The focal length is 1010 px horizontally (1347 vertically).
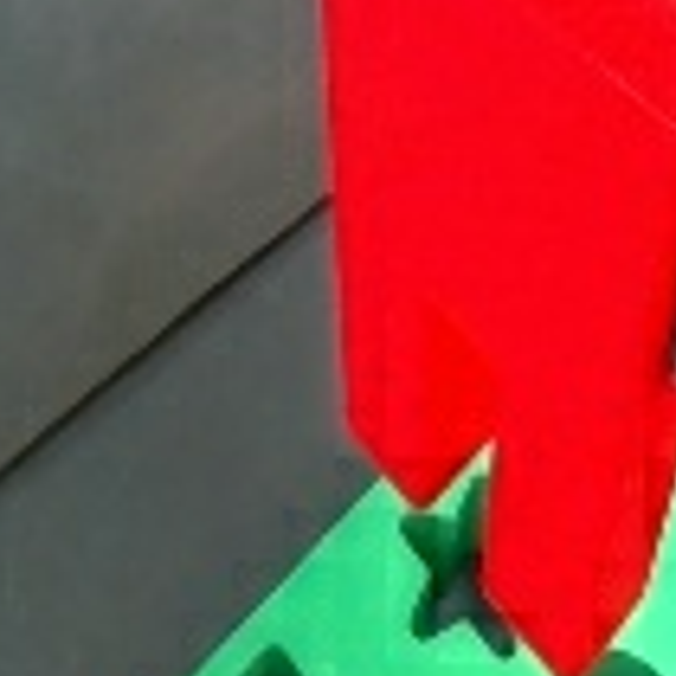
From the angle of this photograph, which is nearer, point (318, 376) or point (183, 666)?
point (183, 666)

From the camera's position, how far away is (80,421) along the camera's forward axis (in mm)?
463

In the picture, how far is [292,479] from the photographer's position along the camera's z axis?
0.443 metres

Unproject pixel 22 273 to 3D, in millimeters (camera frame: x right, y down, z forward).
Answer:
(-131, -20, 444)

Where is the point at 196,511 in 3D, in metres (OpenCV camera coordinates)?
(-0.059, 0.056, 0.439)

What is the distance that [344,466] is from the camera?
445 millimetres

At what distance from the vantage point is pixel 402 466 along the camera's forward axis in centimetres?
20.2

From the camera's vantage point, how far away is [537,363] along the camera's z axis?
5.90 inches

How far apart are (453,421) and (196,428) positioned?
0.276 meters

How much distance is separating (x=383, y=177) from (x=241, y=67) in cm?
33.2

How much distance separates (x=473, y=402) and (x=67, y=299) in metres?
0.296

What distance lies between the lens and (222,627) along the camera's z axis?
1.362 feet

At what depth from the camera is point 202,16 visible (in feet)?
1.544

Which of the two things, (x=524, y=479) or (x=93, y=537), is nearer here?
(x=524, y=479)

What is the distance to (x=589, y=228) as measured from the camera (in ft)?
0.419

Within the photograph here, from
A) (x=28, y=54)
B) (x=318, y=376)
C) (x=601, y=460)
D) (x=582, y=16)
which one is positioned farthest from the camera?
(x=318, y=376)

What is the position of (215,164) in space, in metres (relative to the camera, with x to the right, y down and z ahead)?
(-0.055, -0.060, 0.481)

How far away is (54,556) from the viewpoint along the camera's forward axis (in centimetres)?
43.4

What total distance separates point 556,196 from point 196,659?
12.28 inches

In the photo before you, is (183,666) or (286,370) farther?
(286,370)

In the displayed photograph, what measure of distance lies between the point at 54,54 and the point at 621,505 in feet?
1.145

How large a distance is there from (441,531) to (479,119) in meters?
0.259

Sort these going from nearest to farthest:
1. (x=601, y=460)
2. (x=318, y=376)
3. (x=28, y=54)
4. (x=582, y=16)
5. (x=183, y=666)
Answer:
(x=582, y=16) → (x=601, y=460) → (x=183, y=666) → (x=28, y=54) → (x=318, y=376)
